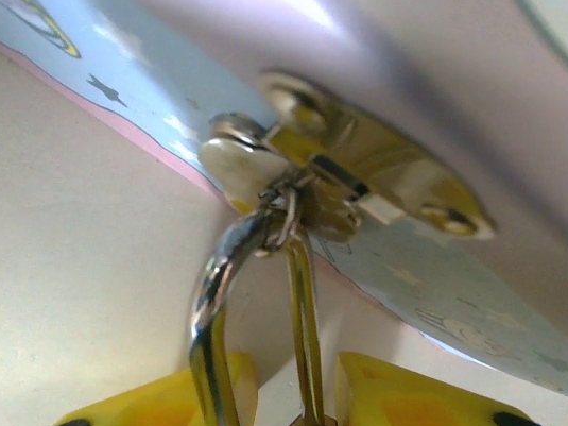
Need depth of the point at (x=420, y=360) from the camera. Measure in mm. 114 mm
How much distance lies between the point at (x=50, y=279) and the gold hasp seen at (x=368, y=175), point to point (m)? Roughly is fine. 0.07 m
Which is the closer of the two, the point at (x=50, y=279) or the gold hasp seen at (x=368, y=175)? The gold hasp seen at (x=368, y=175)
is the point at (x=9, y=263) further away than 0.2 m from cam No
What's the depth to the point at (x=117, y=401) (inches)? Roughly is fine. 3 in
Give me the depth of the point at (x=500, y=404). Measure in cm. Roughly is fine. 7 cm
